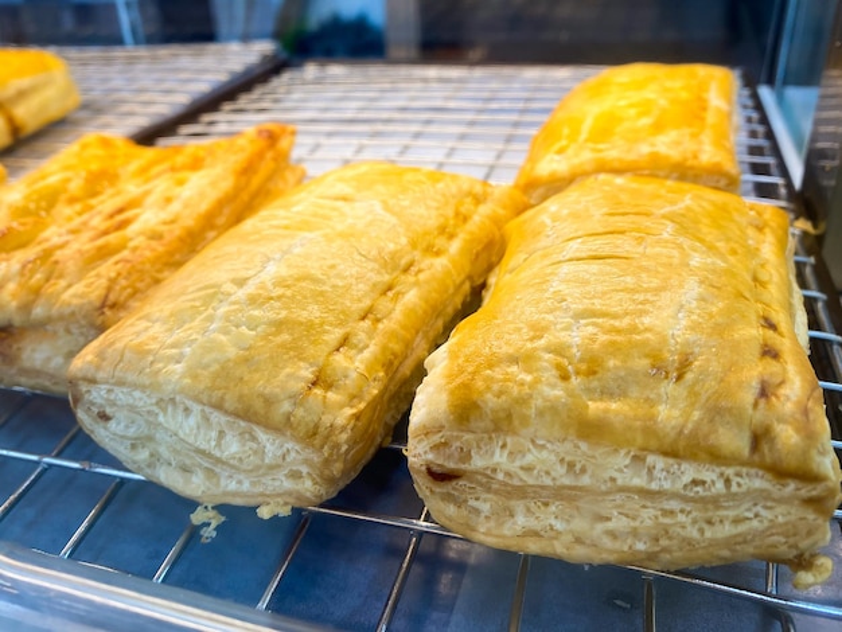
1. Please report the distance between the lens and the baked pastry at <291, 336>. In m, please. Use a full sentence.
The baked pastry at <291, 336> has a depth from the camera of 0.274 m.
